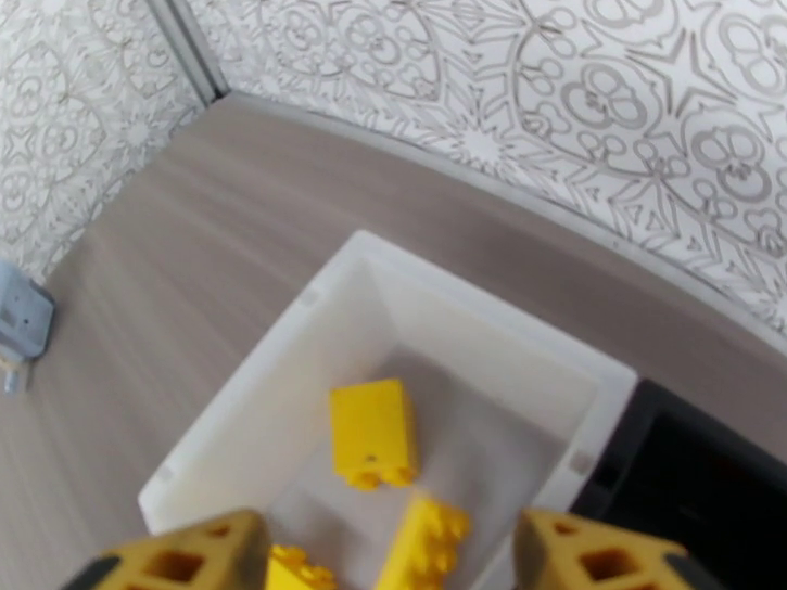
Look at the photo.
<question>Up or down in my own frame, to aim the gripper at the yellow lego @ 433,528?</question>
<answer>down</answer>
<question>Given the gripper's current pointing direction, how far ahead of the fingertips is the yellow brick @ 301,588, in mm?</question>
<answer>29</answer>
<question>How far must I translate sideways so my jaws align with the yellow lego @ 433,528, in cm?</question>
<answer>right: 1.3</answer>
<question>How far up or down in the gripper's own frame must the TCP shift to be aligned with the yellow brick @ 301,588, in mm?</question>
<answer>down: 88</answer>
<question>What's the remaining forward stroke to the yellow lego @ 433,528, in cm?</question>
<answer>4.7</answer>
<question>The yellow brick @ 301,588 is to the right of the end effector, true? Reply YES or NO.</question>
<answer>NO.</answer>
